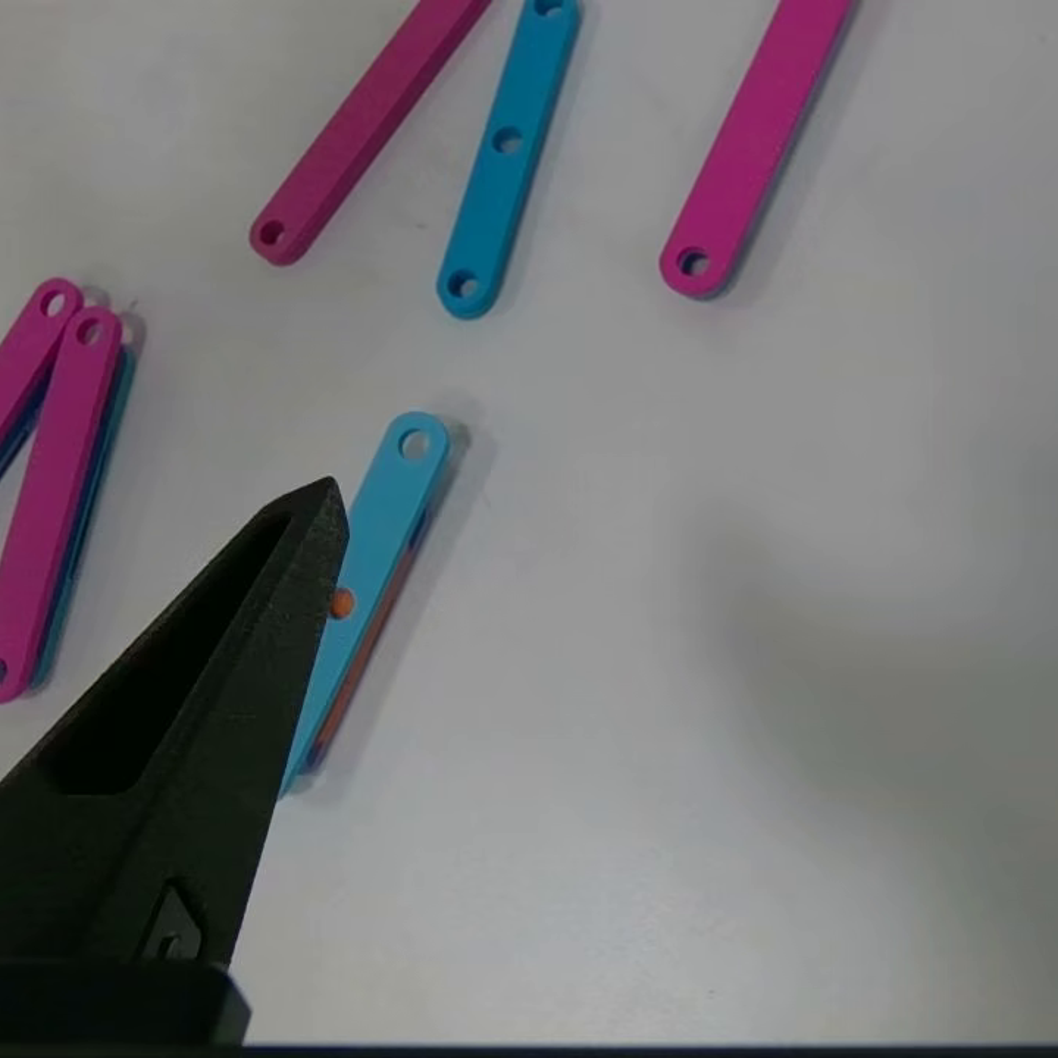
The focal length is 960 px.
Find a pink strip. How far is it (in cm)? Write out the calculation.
Position in the image: (753, 144)
Opposite edges: (722, 126), (786, 156)
Apparent size = √((786 − 722)² + (156 − 126)²) = 71 px
Real size ≈ 2.1 cm
Distance from the camera = focal length × real size / apparent size = 960 × 2.1 / 71 = 28.4 cm
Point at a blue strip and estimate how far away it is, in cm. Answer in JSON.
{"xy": [472, 274], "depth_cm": 29.4}
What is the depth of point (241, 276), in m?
0.318
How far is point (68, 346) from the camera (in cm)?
30.9
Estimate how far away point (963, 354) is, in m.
0.263
